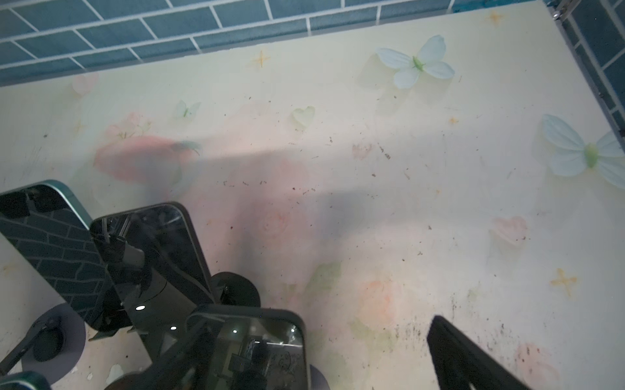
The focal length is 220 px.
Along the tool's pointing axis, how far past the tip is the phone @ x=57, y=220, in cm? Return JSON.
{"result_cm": 9.5}
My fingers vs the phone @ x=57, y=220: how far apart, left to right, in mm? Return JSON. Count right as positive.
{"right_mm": -210}
